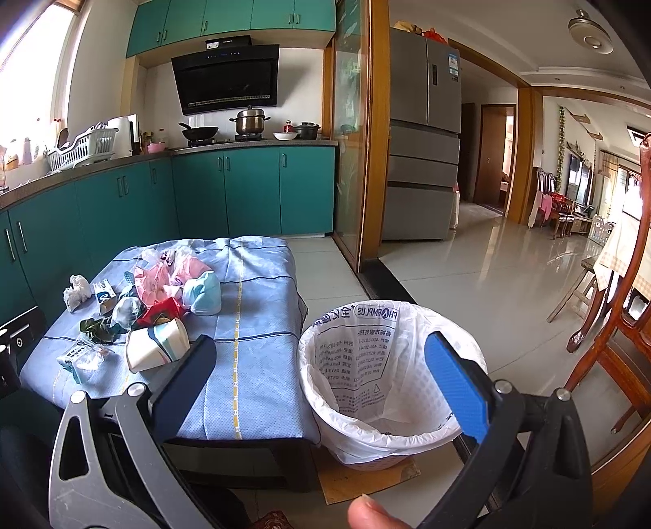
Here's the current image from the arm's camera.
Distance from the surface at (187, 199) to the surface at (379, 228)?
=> roughly 4.8 ft
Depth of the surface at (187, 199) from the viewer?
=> Its depth is about 5.6 ft.
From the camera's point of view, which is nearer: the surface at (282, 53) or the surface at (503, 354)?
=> The closer one is the surface at (503, 354).
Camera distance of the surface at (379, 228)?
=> Approximately 5.4 ft.
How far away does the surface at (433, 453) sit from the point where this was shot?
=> Maybe 1.7 ft.
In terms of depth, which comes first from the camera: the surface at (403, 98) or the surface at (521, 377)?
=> Should be the surface at (521, 377).
